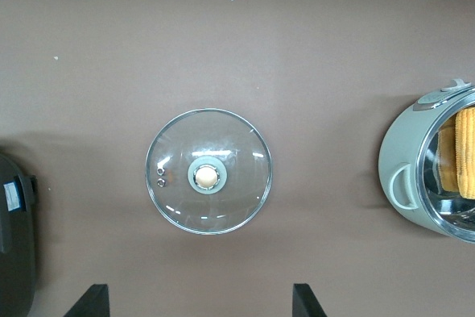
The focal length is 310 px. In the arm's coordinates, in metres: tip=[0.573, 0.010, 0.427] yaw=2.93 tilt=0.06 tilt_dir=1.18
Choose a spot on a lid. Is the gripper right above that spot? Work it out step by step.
Lid: at (208, 164)
Spot straight below the gripper: (217, 177)
Offset right in the picture ≈ -0.016 m
Offset up in the picture ≈ 0.020 m
Picture right, in the arm's axes = (cos(yaw), sin(yaw)) = (cos(2.93), sin(2.93)) = (-0.978, 0.210)
Picture up, in the arm's axes = (-sin(yaw), cos(yaw)) = (-0.210, -0.978)
Move = offset right × picture right + offset up × picture up = -0.016 × (-0.978, 0.210) + 0.020 × (-0.210, -0.978) = (0.011, -0.023) m
Goal = tip + move = (0.573, 0.010) + (0.011, -0.023) = (0.584, -0.013) m
Distance to move = √(0.011² + (-0.023)²) = 0.025 m
Lined up (within 0.02 m)? 0.025 ≥ 0.02, so no
